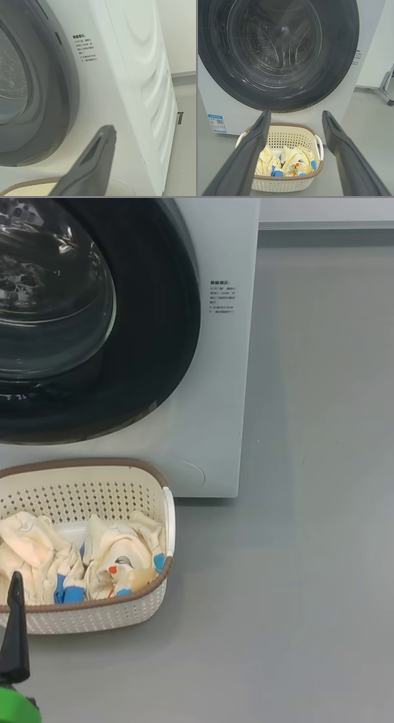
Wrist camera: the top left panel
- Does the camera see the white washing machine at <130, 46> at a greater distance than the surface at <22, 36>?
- yep
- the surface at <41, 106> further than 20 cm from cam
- yep
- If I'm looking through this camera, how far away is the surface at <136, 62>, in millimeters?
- ~510 mm
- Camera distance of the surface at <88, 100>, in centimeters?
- ~47.7 cm
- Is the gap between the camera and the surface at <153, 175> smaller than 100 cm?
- yep
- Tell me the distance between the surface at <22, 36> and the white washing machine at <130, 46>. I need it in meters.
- ~0.194 m
